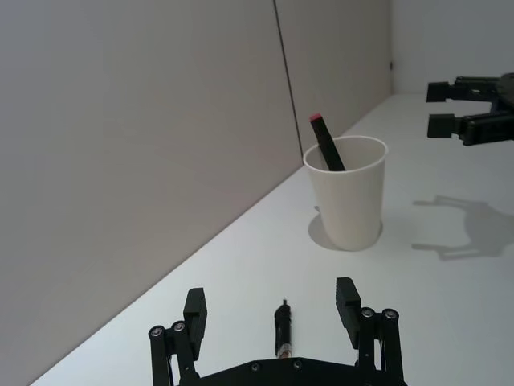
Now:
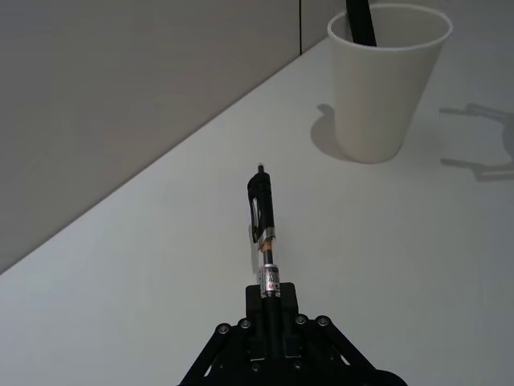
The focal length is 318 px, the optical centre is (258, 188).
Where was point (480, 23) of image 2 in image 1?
hidden
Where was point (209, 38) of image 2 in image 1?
[226, 166]
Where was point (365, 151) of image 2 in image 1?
[348, 242]
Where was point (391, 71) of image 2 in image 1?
[348, 186]
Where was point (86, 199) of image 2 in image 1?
[136, 292]
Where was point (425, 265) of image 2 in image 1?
hidden
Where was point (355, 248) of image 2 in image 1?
[340, 321]
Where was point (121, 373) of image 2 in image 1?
out of view
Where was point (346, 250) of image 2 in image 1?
[333, 322]
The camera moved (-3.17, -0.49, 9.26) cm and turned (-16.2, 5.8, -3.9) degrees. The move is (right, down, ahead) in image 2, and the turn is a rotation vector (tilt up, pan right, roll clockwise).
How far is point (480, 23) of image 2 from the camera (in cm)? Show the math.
Match in image 1: hidden, so can't triangulate
Depth by eye: about 50.8 cm
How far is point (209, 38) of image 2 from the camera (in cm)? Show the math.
Match in image 1: (226, 166)
Lens distortion: small
With the camera's turn undone = (226, 166) rotated by (16.2, -5.8, 3.9) degrees = (195, 67)
Parallax in y = 67 - 38 = 29 px
Pixels from centre = 67 - 188 = -121 px
Depth = (focal length * move down - pixels from centre * move ahead) / parallax = (318 * (-0.49) - (-121) * 9.26) / 29 = (-155.82 - (-1120.46)) / 29 = 964.64 / 29 = 33.3 cm
